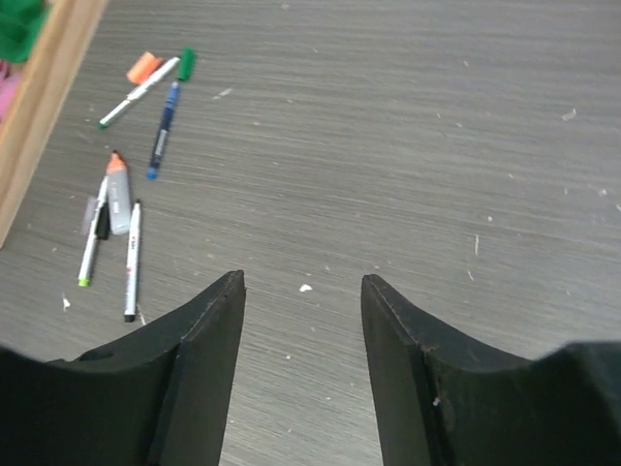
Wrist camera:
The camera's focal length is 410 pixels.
Would the green cap at (187,57) survive a crop that discards the left half of the image?
no
Splitting the image down the middle and listing items per half, on which half's list, left or right, does the green cap at (187,57) appear?
left
